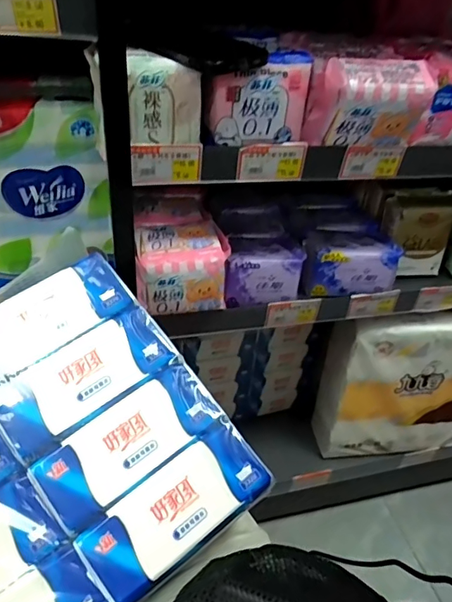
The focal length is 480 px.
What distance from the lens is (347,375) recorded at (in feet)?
2.48

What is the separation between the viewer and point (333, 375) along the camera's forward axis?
2.693 feet

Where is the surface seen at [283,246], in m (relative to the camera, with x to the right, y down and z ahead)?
(0.074, -0.070, 0.626)

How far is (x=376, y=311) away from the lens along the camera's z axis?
2.213ft

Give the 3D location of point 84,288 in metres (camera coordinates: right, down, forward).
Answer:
(-0.111, -0.009, 0.381)

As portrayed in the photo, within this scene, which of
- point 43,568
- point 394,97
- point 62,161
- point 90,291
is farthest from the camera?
point 62,161

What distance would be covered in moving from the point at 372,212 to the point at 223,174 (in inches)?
12.67

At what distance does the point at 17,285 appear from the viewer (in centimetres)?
39.8

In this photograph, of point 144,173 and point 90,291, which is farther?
point 144,173

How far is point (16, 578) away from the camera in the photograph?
0.30 m

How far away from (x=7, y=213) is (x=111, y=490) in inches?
12.77

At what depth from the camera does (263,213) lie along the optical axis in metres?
0.70

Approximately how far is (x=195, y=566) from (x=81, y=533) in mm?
113

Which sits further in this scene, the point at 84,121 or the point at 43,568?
the point at 84,121

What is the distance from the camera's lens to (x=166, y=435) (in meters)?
0.34

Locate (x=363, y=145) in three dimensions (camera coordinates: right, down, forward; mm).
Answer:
(144, -164, 511)

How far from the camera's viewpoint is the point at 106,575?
306 millimetres

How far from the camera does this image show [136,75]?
424 millimetres

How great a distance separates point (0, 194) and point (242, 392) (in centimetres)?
52.3

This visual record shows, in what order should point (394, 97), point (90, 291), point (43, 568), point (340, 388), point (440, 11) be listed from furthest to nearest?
point (340, 388) > point (440, 11) > point (394, 97) > point (90, 291) > point (43, 568)

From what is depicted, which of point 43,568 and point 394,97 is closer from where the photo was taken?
point 43,568

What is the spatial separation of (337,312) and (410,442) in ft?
1.26

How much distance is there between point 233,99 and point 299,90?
0.212 feet
